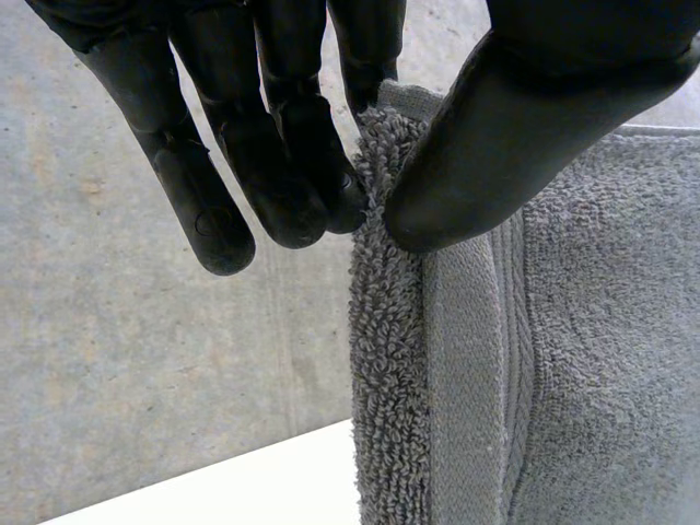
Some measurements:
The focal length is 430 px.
**In this photo, does point x=259, y=347 lie less than 100 centimeters from the point the shot was taken from?
1: Yes
2: No**
1: Yes

**Is the distance from the camera to point x=146, y=275 smaller than the distance from the camera to point x=439, y=24?
1: Yes
2: No**
1: Yes

**From the camera's point of view, is point x=333, y=326 more than 40 centimeters away?
1: Yes
2: No**
1: Yes

**Is the camera more than 32 centimeters away from point x=233, y=307?
1: Yes
2: No**
1: Yes

**Find the depth of point x=166, y=251.
1: 172.4 centimeters
2: 62.1 centimeters
3: 103.5 centimeters**
2: 62.1 centimeters

**What is the depth value of point x=153, y=234?
1: 33.7 centimeters
2: 61.5 centimeters**
2: 61.5 centimeters

